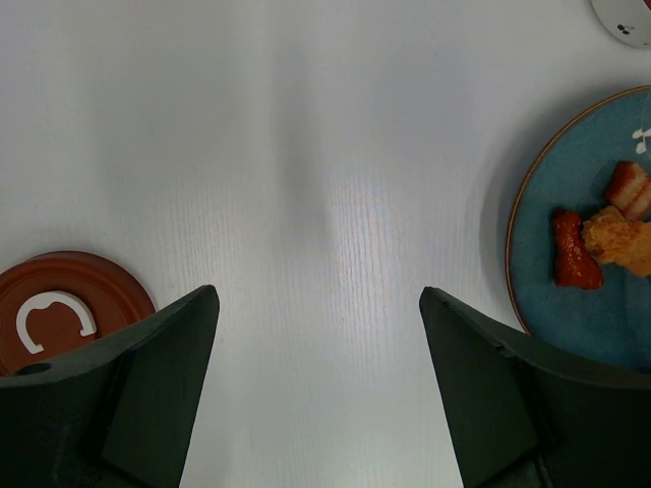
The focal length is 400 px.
What is the current distance between the fingertips and the teal plate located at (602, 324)?
Distance from the fingertips to the teal plate: 10.7 inches.
How far left or right of the fingertips is the red lid located at (64, 299)?
Compared with the fingertips, the red lid located at (64, 299) sits off to the side by 6.8 inches to the left.
